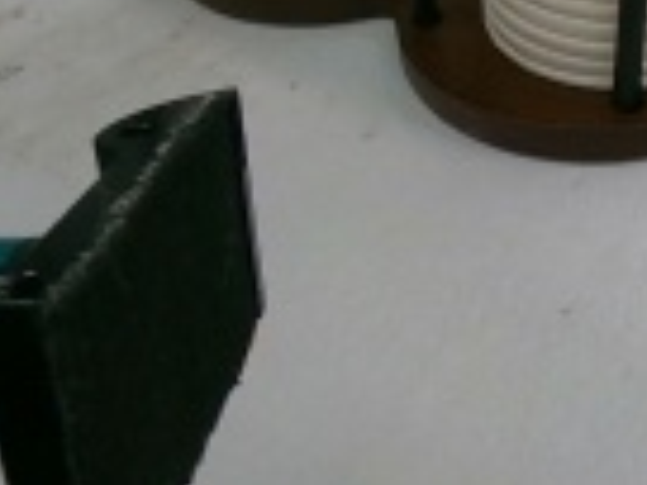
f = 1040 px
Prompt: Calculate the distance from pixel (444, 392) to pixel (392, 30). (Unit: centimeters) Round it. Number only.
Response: 13

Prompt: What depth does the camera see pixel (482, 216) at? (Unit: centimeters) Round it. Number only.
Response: 23

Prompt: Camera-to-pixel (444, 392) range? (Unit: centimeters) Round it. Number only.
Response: 20

